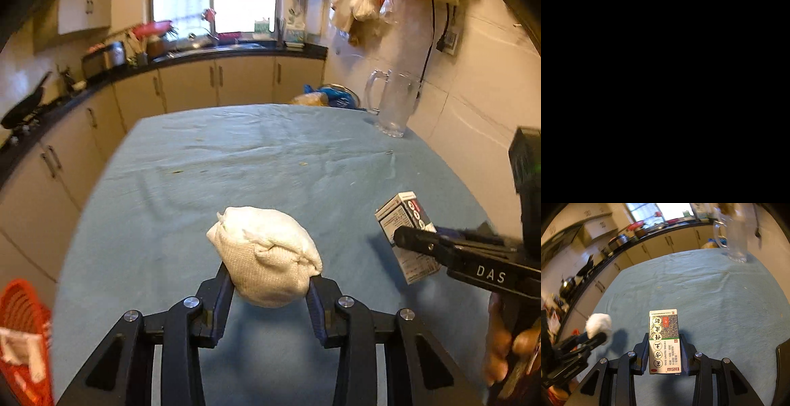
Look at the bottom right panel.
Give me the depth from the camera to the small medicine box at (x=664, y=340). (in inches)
4.0 in
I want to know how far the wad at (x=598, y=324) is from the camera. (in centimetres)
13.7 cm
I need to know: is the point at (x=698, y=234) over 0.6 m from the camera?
yes
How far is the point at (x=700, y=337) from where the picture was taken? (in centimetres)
14.6 cm
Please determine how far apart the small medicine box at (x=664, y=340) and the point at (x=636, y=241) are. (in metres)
1.521 m
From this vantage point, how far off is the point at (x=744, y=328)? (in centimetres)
11.9 cm
